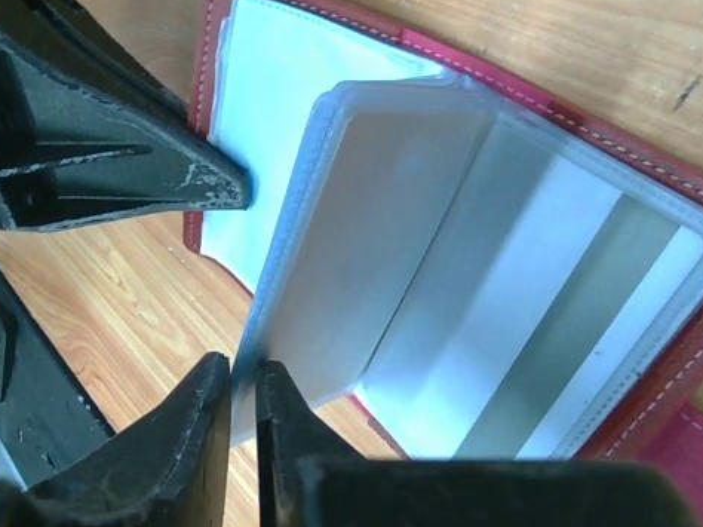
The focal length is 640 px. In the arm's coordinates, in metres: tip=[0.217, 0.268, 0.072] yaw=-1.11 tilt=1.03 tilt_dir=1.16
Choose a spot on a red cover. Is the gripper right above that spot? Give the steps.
Red cover: at (656, 431)
Where the gripper would land: (334, 344)
Gap right in the picture ≈ 0.072 m
Gap up in the picture ≈ -0.011 m
Picture right, in the arm's axes = (cos(yaw), sin(yaw)) = (cos(-1.11), sin(-1.11)) = (0.445, -0.896)
Picture up, in the arm's axes = (-sin(yaw), cos(yaw)) = (0.896, 0.445)
Move = gap right × picture right + gap up × picture up = 0.072 × (0.445, -0.896) + (-0.011) × (0.896, 0.445) = (0.022, -0.069) m
Target = tip + move = (0.217, 0.268) + (0.022, -0.069) = (0.239, 0.199) m
Distance to move = √(0.022² + (-0.069)²) = 0.072 m
Lined up (within 0.02 m)? 0.072 ≥ 0.02, so no
